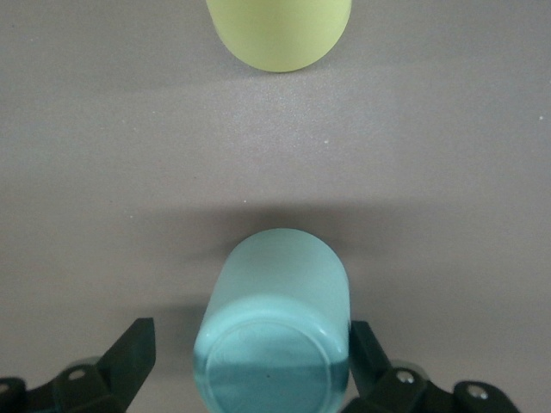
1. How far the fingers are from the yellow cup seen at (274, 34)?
137 millimetres.
